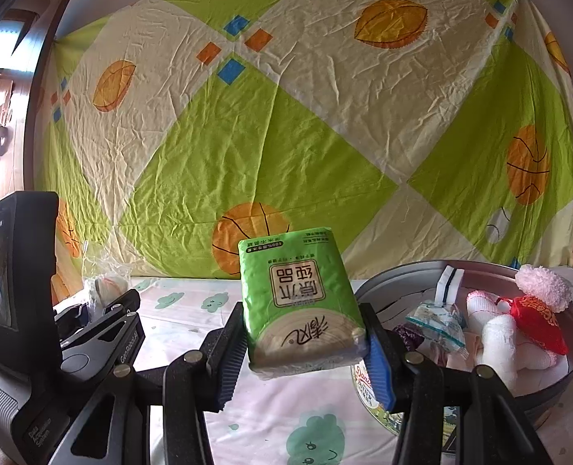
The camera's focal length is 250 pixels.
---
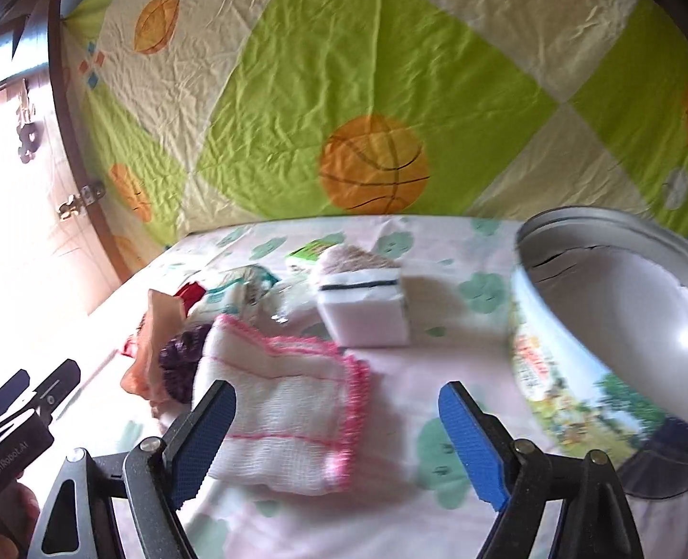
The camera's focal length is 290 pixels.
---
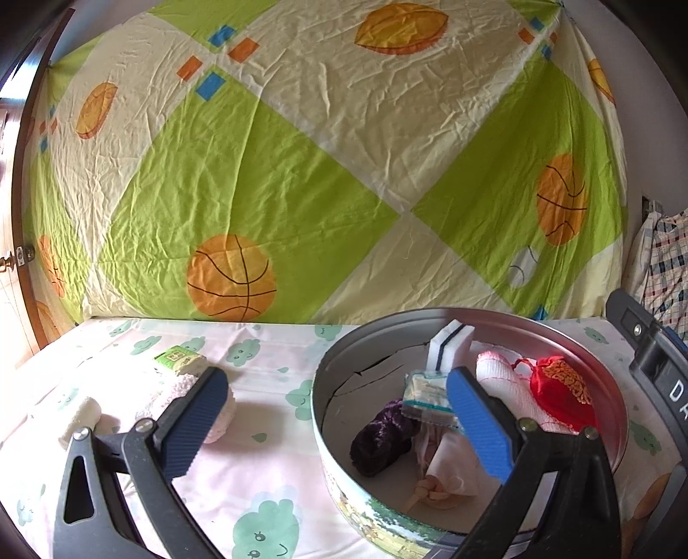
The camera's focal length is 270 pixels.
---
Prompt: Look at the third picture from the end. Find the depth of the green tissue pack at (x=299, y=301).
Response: ~10.1 cm

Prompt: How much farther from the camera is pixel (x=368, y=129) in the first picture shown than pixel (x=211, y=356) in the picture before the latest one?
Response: 17.3 cm

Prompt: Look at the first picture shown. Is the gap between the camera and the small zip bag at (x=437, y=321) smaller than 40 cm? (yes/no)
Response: yes

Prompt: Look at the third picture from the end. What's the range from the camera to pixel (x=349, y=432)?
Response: ~14.6 cm

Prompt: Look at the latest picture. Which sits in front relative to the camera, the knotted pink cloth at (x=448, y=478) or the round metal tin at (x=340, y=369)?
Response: the knotted pink cloth

